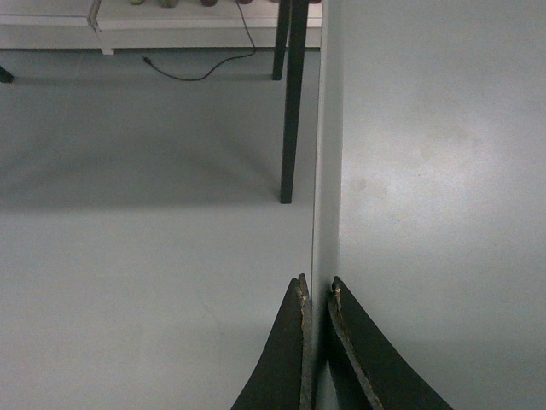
(1) I need to know: is the point at (502, 163) over 3 inches from the camera?
(A) No (B) Yes
Solution: B
(2) Is the point at (478, 241) nearer than 10 inches to the camera or not?
(A) Yes (B) No
Solution: A
(3) What is the depth value of the point at (392, 208)?
(A) 1.5 inches (B) 0.9 inches (C) 2.6 inches (D) 4.3 inches
Solution: D
(4) Distance of the point at (479, 191) from the lens?
(A) 2.7 inches (B) 7.6 inches (C) 4.5 inches
Solution: C
(5) Give me the depth of the point at (363, 128).
(A) 8.3 inches (B) 4.6 inches
Solution: B
(6) Depth to the point at (394, 14), please.
(A) 5.1 inches (B) 3.4 inches (C) 2.3 inches
Solution: A
(7) Please report the distance between the lens and the point at (443, 248).
(A) 4.3 inches (B) 6.6 inches
Solution: A
